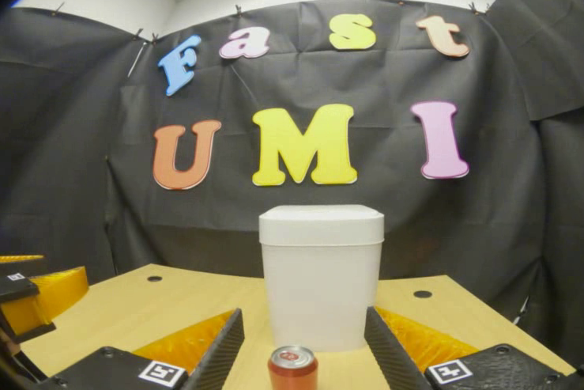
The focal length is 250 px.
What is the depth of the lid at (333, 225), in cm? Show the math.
Actual size: about 18.5 cm
Edges: (259, 225), (383, 225)
Size in the image = 383 - 259 = 124 px
Depth = focal length * actual size / size in the image = 250 * 18.5 / 124 = 37.3 cm
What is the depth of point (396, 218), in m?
0.74
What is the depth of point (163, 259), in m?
0.87
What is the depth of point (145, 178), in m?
0.86
